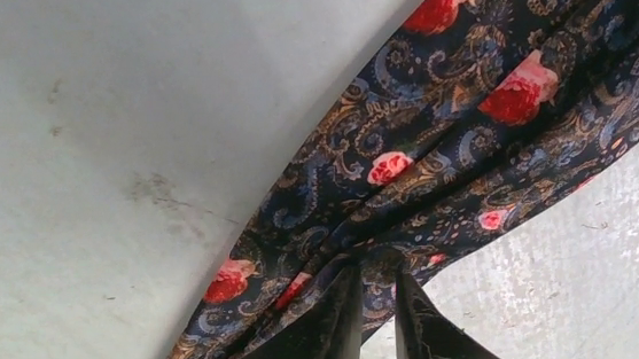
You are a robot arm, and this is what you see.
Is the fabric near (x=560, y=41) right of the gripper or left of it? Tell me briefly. Relative to the end effector, the fabric near (x=560, y=41) falls on the right.
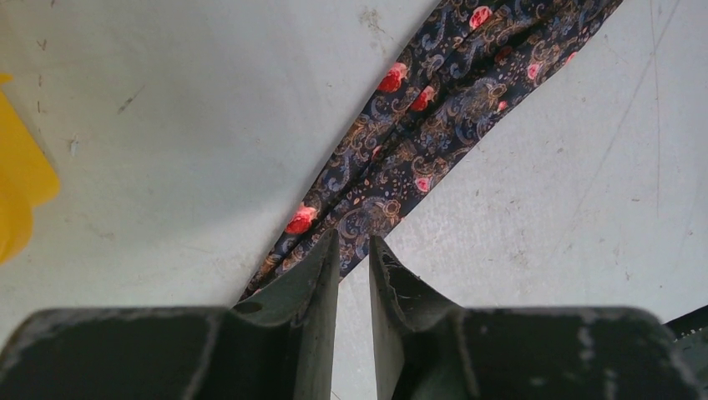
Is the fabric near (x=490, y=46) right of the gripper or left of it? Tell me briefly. Relative to the end effector, the fabric near (x=490, y=46) falls on the right.
